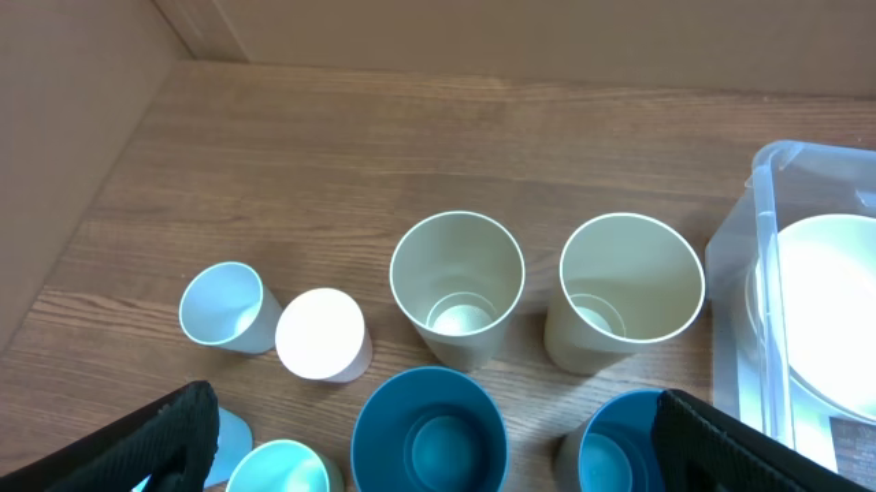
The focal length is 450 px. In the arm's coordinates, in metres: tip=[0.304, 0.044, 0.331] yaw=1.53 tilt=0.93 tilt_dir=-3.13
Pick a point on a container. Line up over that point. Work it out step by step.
Container: pixel (813, 179)
Going straight down, the gripper lands at: (463, 457)
Offset right in the picture ≈ 0.295 m
Offset up in the picture ≈ 0.205 m
Picture right, in the arm's axes = (cos(yaw), sin(yaw)) = (cos(1.53), sin(1.53)) = (0.041, 0.999)
Picture up, in the arm's axes = (-sin(yaw), cos(yaw)) = (-0.999, 0.041)
Move = offset right × picture right + offset up × picture up = 0.295 × (0.041, 0.999) + 0.205 × (-0.999, 0.041) = (-0.193, 0.303) m
Target = tip + move = (0.304, 0.044) + (-0.193, 0.303) = (0.111, 0.347) m
Distance to move = √((-0.193)² + 0.303²) = 0.359 m
Lined up before the move (within 0.02 m)? 0.359 ≥ 0.02, so no
